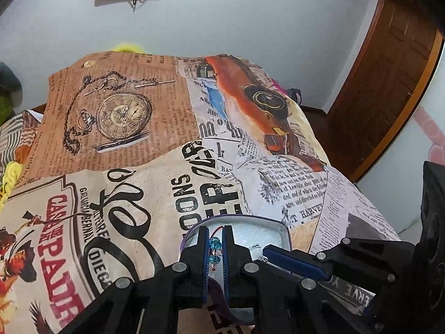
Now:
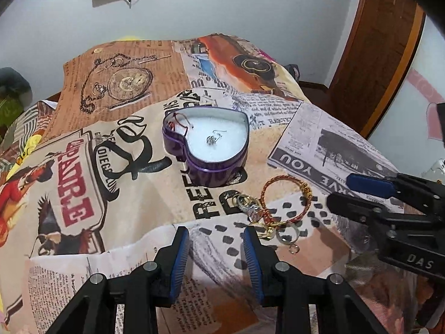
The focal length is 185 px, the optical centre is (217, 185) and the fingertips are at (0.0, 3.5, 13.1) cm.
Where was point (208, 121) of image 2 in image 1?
[239, 229]
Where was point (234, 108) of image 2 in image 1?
[264, 198]
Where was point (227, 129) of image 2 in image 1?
[262, 240]
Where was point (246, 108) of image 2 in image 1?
[277, 197]
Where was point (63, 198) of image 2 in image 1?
[61, 320]
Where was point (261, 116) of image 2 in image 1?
[293, 207]
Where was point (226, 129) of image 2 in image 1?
[261, 240]
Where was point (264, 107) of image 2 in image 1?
[295, 191]
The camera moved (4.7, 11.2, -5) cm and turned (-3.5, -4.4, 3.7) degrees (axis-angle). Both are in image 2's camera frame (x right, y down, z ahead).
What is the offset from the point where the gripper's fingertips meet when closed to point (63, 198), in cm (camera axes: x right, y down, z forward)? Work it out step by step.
Match in image 1: (61, 320)
Lens distortion: too large to triangulate
Depth ~ 15.5 cm
Right of the camera ~ -17.5 cm
Down from the camera ~ 1.5 cm
From the fingertips = (right, down, depth) - fingertips = (-17.5, 1.5, 15.5) - (0.0, 3.5, 13.1) = (-17.5, -2.0, 2.4) cm
Between the fingers? no
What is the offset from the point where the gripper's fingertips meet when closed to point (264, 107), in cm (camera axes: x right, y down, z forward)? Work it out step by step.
Match in image 1: (295, 191)
Lens distortion: too large to triangulate
Depth ~ 27.1 cm
Right of the camera ~ 7.6 cm
Down from the camera ~ -12.5 cm
From the fingertips = (right, down, depth) - fingertips = (7.6, -12.5, 27.1) - (0.0, 3.5, 13.1) = (7.6, -16.0, 14.0) cm
Between the fingers? no
